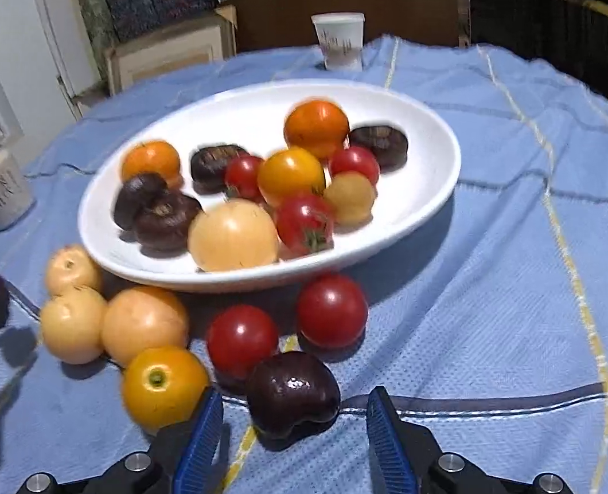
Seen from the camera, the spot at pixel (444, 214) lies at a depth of 0.204 m.
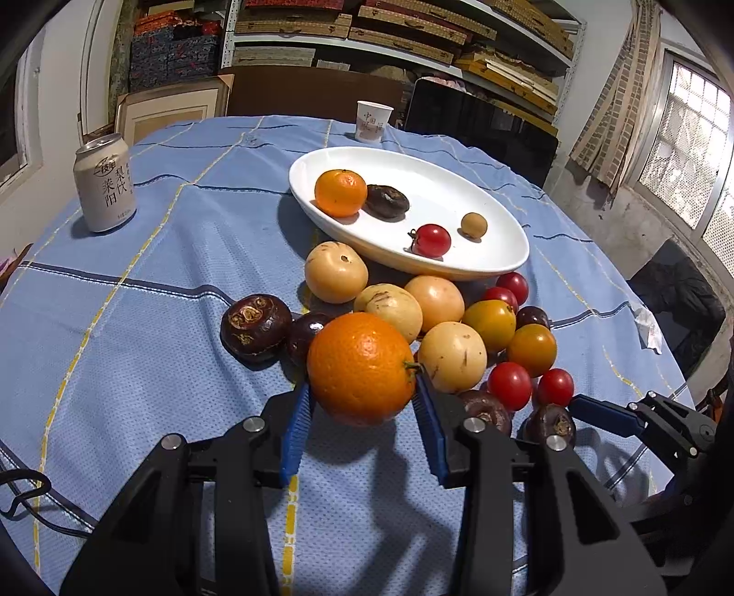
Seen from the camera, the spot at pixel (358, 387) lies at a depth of 0.092 m.
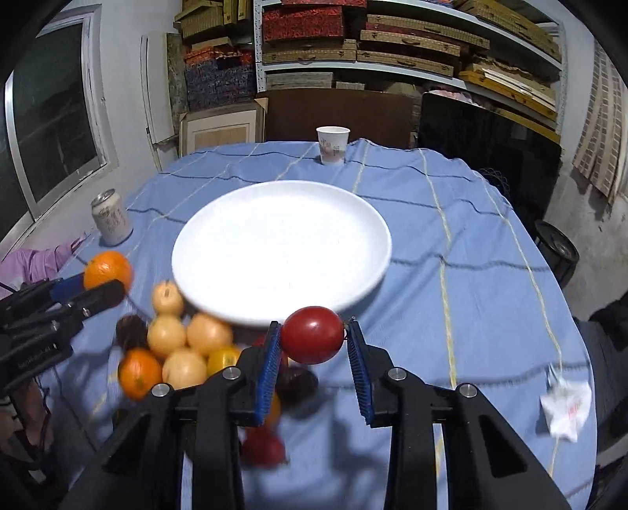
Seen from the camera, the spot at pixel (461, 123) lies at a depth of 0.918 m.
